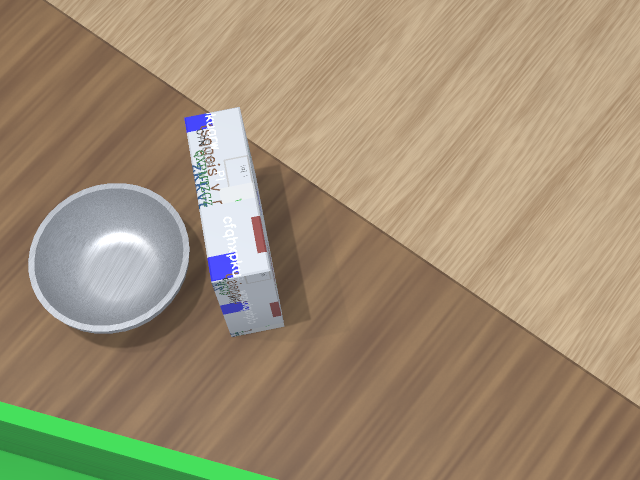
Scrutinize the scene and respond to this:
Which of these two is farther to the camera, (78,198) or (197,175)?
(78,198)

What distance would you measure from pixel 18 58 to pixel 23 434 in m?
0.246

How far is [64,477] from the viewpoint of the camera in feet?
1.906

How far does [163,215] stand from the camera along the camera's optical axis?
2.030 ft

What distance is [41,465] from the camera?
584mm

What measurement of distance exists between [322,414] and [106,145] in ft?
0.632

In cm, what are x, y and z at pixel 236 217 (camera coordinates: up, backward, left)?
(1.0, -55.7, 3.8)

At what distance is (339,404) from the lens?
591mm

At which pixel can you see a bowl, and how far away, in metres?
[109,258], 0.627 metres

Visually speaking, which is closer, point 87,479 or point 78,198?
point 87,479

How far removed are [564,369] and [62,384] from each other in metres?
0.247

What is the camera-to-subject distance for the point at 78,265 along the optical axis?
626 mm

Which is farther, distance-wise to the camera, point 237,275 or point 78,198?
point 78,198

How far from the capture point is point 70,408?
598 millimetres

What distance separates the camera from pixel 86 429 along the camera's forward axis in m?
0.515

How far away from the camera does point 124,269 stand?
624 mm

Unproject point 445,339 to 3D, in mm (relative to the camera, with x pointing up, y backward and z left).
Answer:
(-49, -601, -62)

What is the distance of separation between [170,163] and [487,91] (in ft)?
2.623
